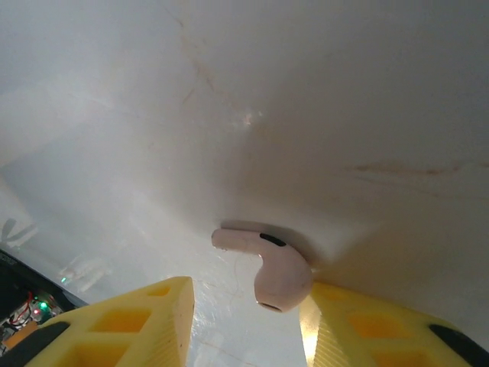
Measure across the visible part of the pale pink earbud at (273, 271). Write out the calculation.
Physical size ≈ 2.4 cm
Edges: (242, 230), (298, 302)
Size in the image = √((298 − 242)² + (302 − 230)²) = 91 px
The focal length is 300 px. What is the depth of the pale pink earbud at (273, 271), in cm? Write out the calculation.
Distance from the camera = focal length × physical size / size in the image = 300 × 2.4 / 91 = 7.9 cm
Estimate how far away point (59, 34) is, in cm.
7.9
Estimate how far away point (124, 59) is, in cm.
7.2
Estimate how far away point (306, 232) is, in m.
0.077
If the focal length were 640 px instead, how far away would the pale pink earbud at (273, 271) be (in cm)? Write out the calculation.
Distance from the camera = focal length × physical size / size in the image = 640 × 2.4 / 91 = 16.9 cm
